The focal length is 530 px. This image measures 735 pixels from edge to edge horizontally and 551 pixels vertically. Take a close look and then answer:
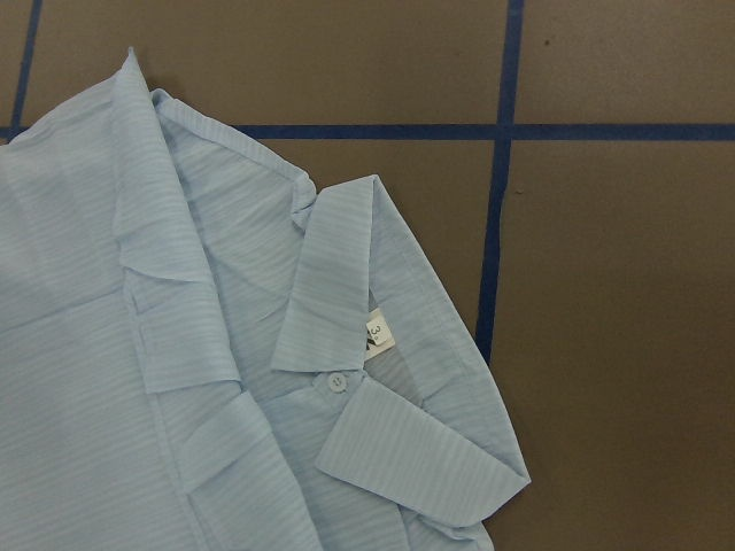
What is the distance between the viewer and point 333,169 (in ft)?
1.14

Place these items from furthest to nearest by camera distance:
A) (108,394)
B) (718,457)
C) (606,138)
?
(108,394), (606,138), (718,457)

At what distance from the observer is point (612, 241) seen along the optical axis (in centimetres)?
29.7

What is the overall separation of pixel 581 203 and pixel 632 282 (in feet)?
0.17

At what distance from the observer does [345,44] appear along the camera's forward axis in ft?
1.17

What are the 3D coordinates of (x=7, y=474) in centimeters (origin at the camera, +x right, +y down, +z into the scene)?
(-25.7, 14.3, 37.5)

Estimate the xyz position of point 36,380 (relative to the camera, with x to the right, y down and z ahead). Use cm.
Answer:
(-23.9, 7.7, 38.0)

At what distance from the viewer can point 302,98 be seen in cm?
35.9

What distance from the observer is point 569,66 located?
1.040 feet

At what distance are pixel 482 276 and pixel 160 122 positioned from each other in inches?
10.12

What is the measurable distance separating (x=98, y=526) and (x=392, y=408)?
216 millimetres

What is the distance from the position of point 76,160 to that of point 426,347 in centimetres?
29.7

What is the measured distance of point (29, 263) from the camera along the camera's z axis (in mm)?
397

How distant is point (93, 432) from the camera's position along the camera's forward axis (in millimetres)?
361

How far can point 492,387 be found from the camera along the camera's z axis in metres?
0.30

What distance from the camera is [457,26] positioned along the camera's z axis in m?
0.34

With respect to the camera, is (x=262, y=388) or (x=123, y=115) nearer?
(x=262, y=388)

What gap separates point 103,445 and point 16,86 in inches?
11.76

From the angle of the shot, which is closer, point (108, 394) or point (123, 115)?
point (108, 394)

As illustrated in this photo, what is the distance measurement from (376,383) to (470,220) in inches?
4.46

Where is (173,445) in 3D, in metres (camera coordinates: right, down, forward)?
(-0.127, 0.112, 0.345)

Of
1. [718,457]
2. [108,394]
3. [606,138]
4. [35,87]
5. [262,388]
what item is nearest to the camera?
[718,457]

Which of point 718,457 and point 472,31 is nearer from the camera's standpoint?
point 718,457
